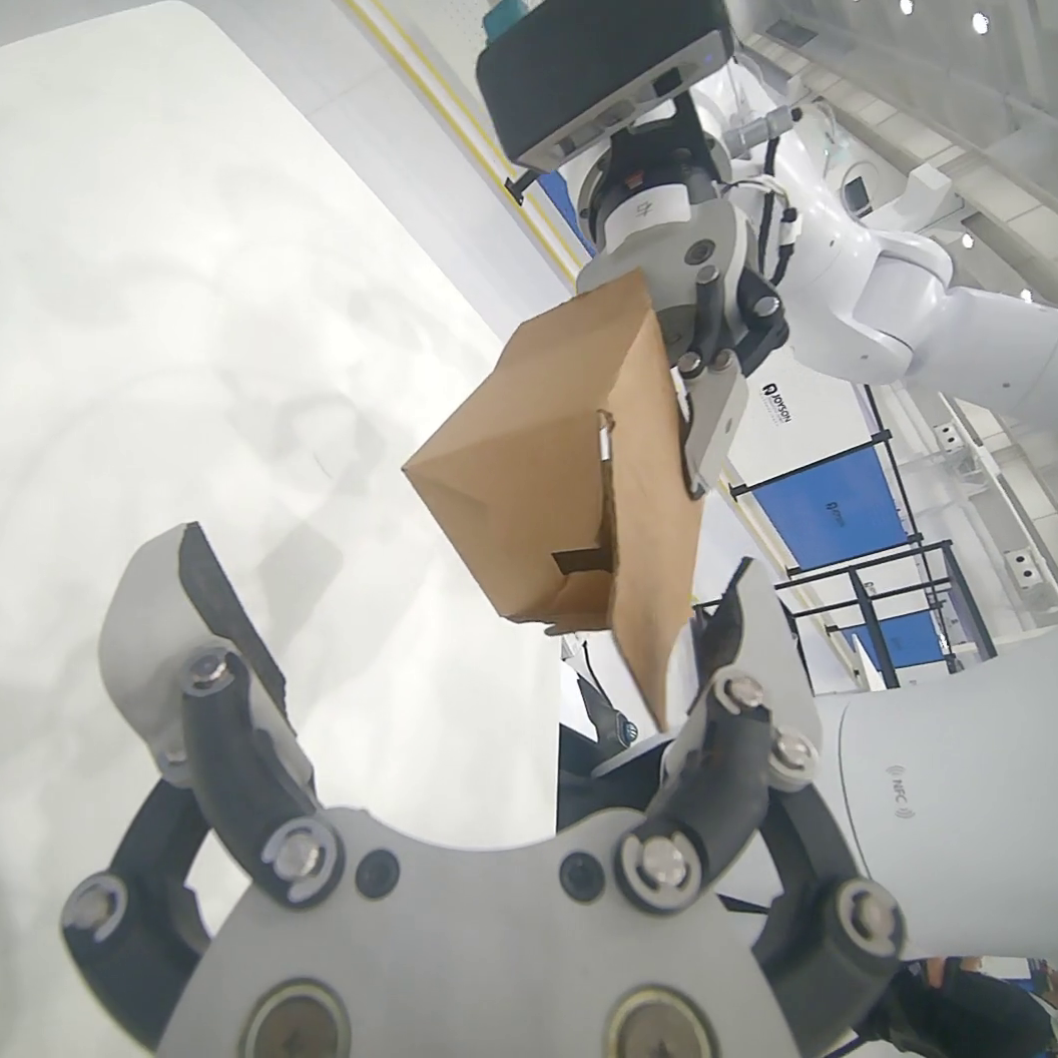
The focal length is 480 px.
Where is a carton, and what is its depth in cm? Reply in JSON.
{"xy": [550, 472], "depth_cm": 14.0}
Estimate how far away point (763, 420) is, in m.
3.54
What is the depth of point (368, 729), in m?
0.30
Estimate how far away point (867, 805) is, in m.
0.35
